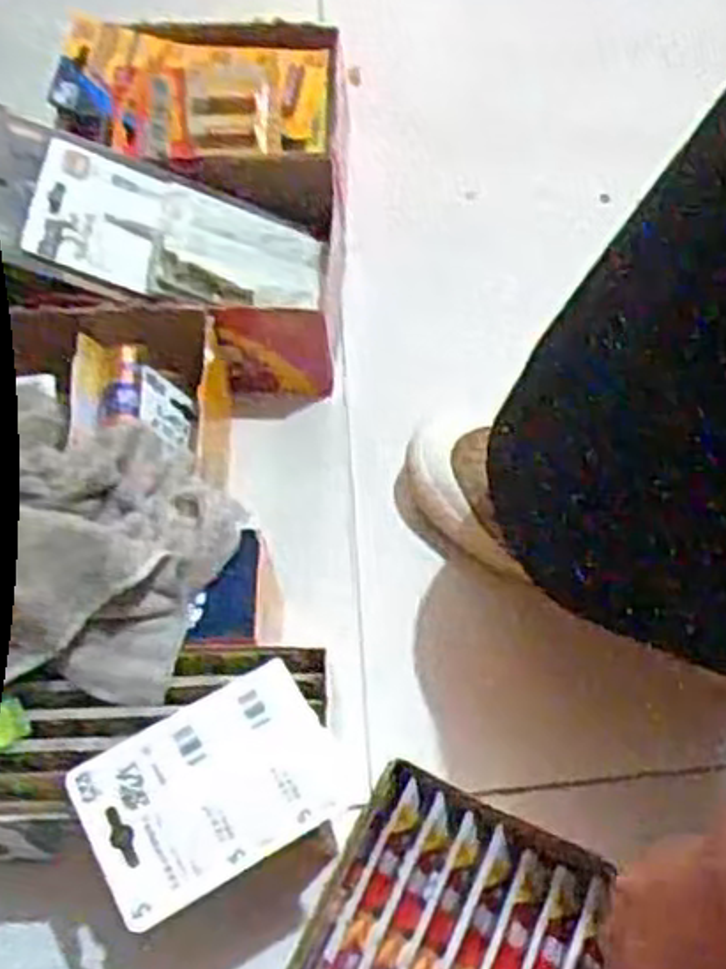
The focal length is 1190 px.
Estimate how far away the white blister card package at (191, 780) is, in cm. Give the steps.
Endpoints: (96, 864), (328, 730)
Actual span ≈ 12.8 cm
Span in pixels = √((328 − 96)² + (864 − 730)²) = 268 px
Depth = focal length × actual span / span in pixels = 1190 × 12.8 / 268 = 56.8 cm
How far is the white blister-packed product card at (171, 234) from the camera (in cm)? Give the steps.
Endpoints: (32, 192), (320, 305)
Actual span ≈ 19.7 cm
Span in pixels = √((320 − 32)² + (305 − 192)²) = 309 px
Depth = focal length × actual span / span in pixels = 1190 × 19.7 / 309 = 75.9 cm
